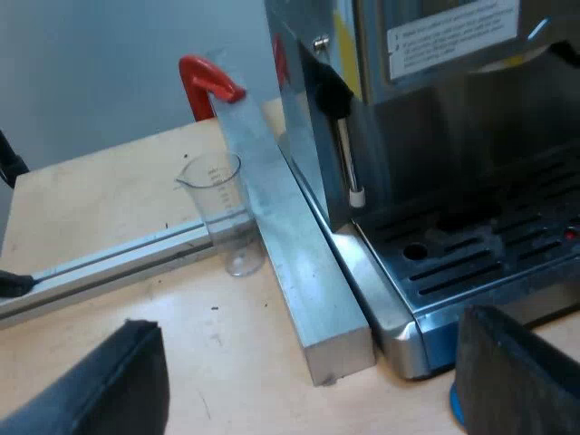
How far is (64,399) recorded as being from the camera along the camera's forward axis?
0.275ft

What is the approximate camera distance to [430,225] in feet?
1.480

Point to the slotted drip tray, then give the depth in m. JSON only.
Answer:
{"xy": [471, 263], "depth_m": 0.414}

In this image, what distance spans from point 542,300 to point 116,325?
36.4 cm

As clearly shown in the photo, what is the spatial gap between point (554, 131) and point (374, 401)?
27.9 centimetres

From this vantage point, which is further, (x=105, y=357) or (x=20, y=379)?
(x=20, y=379)

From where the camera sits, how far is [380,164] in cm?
44.5

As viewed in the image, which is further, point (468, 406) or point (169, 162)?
point (169, 162)

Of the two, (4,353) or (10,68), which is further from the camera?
(10,68)

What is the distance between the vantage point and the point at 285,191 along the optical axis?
20.94 inches

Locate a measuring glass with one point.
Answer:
(222, 213)

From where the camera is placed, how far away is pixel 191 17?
41.28 inches

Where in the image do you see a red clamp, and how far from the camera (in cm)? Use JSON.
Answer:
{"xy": [207, 83], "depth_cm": 72.3}

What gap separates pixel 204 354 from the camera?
468mm

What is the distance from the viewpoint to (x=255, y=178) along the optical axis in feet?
1.826

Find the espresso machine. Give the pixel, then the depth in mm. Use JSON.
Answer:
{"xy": [435, 109], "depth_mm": 430}

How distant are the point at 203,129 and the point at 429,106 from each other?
0.400 metres

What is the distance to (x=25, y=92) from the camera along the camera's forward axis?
1037 millimetres

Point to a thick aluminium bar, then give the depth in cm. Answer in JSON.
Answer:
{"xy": [290, 263], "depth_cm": 45.7}

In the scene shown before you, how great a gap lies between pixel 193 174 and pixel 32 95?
0.718 metres

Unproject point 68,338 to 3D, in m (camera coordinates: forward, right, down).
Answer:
(0.511, -0.211, 0.099)

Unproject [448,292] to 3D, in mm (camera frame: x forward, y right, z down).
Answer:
(398, 109, 44)
